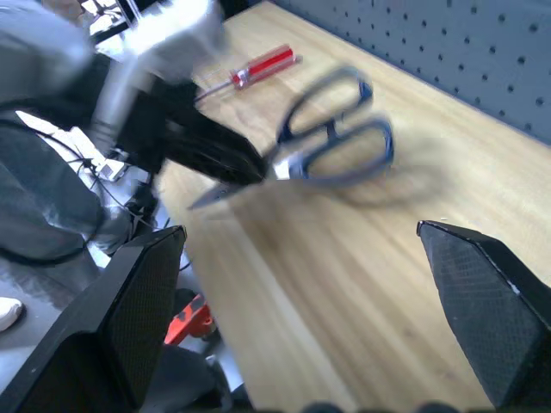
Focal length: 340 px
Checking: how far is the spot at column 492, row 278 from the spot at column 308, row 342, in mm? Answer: 172 mm
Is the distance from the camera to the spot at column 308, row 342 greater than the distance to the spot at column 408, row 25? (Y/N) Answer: N
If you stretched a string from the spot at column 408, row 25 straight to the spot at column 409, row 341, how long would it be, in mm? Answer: 289 mm
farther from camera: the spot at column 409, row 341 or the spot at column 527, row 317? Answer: the spot at column 409, row 341
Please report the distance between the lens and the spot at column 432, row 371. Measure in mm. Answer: 198 mm
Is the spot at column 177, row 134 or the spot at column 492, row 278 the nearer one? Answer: the spot at column 492, row 278
